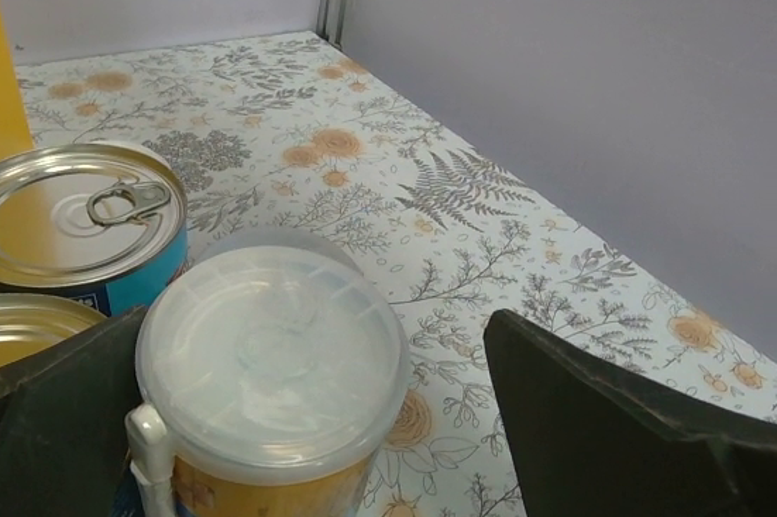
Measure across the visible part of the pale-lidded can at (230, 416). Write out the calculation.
Physical span ≈ 5.8 cm
Edges: (130, 416), (395, 416)
Span in pixels = 395 − 130 = 265 px
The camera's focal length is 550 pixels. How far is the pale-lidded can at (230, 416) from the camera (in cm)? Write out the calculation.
Distance = focal length × physical span ÷ span in pixels = 550 × 5.8 ÷ 265 = 12.0 cm
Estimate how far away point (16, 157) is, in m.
0.222
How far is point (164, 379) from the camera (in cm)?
12.1
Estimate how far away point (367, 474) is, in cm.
14.0
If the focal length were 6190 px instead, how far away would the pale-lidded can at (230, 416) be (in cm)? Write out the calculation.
Distance = focal length × physical span ÷ span in pixels = 6190 × 5.8 ÷ 265 = 135.5 cm
